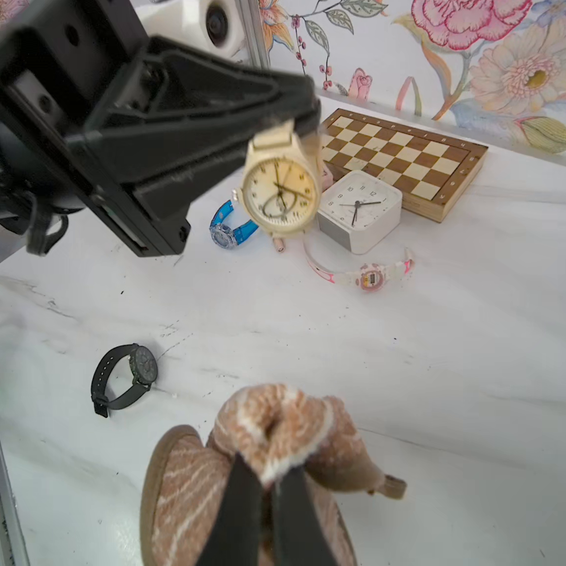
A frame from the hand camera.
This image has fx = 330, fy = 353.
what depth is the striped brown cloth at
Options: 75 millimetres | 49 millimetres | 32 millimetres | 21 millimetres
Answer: 75 millimetres
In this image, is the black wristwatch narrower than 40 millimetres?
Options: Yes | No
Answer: No
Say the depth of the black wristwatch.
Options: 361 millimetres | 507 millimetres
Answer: 361 millimetres
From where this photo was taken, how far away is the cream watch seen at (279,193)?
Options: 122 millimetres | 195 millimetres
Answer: 122 millimetres
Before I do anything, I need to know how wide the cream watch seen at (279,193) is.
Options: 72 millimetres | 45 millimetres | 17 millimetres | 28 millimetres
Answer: 28 millimetres
